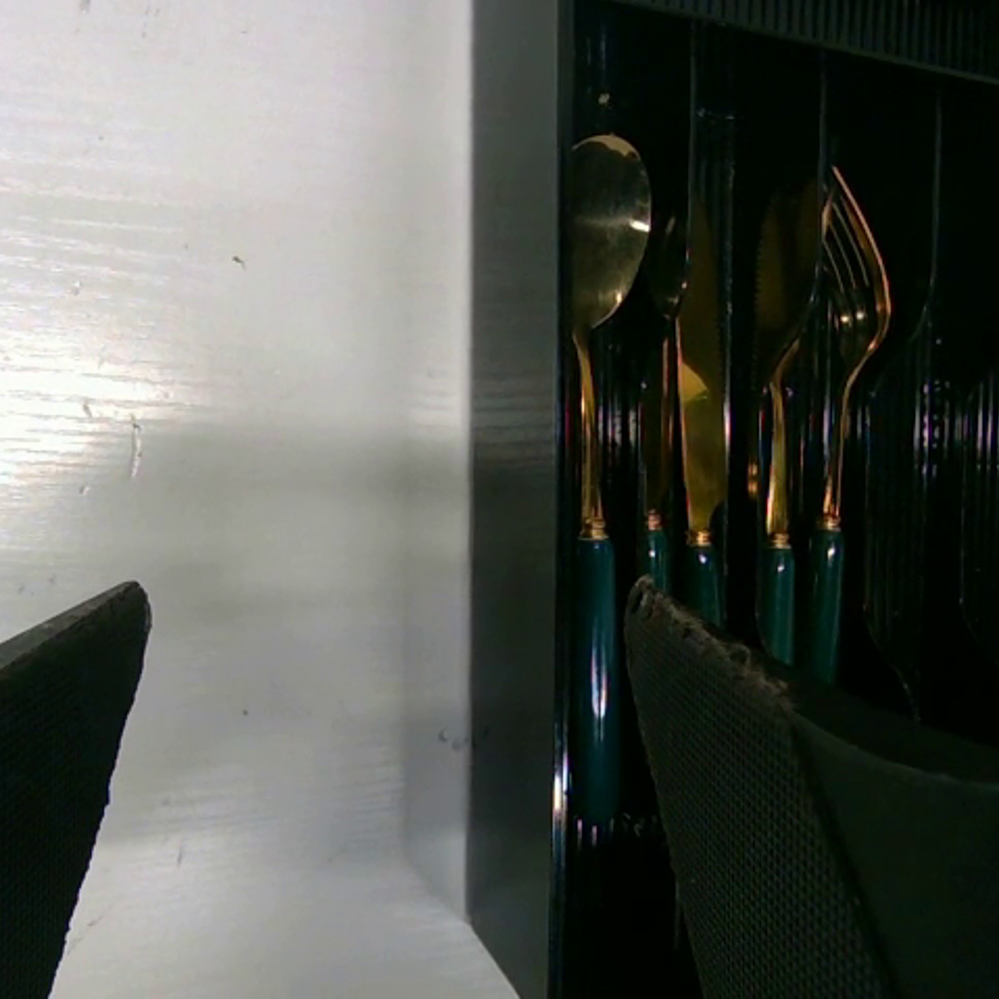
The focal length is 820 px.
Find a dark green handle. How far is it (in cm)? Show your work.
Location: (597, 753)
Edges: (592, 538), (597, 822)
Span in pixels = sqrt((597 - 592)^2 + (822 - 538)^2) = 284 px
Real span ≈ 8.0 cm
Distance from the camera = focal length * real span / span in pixels = 820 * 8.0 / 284 = 23.1 cm
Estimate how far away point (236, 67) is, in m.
0.20
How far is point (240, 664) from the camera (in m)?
0.21
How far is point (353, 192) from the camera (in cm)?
21.6
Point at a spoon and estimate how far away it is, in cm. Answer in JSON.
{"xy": [607, 176], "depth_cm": 20.1}
